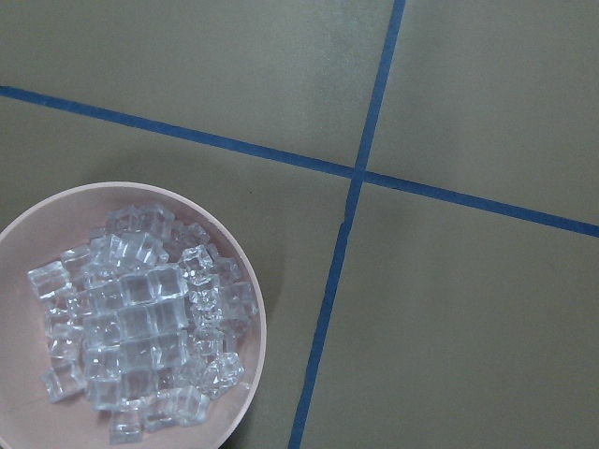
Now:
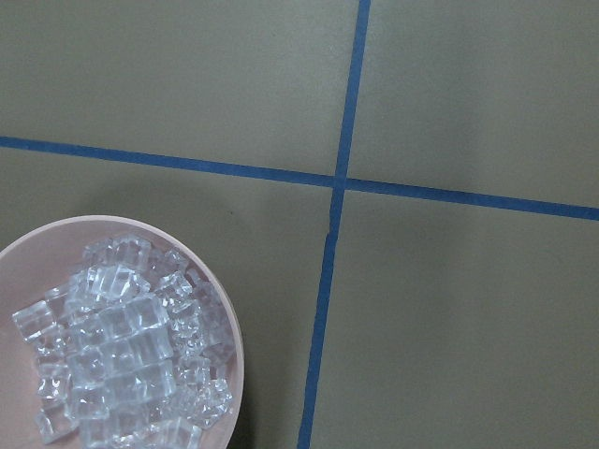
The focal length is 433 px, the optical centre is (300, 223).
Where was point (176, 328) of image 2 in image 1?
[194, 300]
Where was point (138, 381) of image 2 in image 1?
[153, 348]
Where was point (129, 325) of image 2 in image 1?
[149, 293]
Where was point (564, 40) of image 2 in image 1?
[581, 64]
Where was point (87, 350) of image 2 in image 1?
[103, 314]
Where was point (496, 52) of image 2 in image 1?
[518, 67]
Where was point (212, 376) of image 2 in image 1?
[224, 349]
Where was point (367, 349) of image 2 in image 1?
[368, 335]
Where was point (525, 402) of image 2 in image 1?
[507, 395]
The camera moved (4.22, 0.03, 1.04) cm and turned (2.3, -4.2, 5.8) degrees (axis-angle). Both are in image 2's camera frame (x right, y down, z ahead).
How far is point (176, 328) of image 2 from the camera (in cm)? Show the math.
In image 1: (194, 300)
Lens distortion: small
With the camera's turn undone = (194, 300) rotated by (-2.3, 4.2, -5.8) degrees = (235, 325)
Disparity in x = 235 - 176 = 59 px
Pixels from centre = 235 - 300 = -65 px
Depth = (focal length × move right - pixels from centre × move ahead) / disparity = (433 × 4.22 - (-65) × 1.04) / 59 = (1827.26 - (-67.6)) / 59 = 1894.86 / 59 = 32.1 cm
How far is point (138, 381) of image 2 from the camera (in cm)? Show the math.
In image 1: (153, 348)
Lens distortion: small
With the camera's turn undone = (153, 348) rotated by (-2.3, 4.2, -5.8) degrees = (200, 377)
Disparity in x = 200 - 138 = 62 px
Pixels from centre = 200 - 300 = -100 px
Depth = (focal length × move right - pixels from centre × move ahead) / disparity = (433 × 4.22 - (-100) × 1.04) / 62 = (1827.26 - (-104)) / 62 = 1931.26 / 62 = 31.1 cm
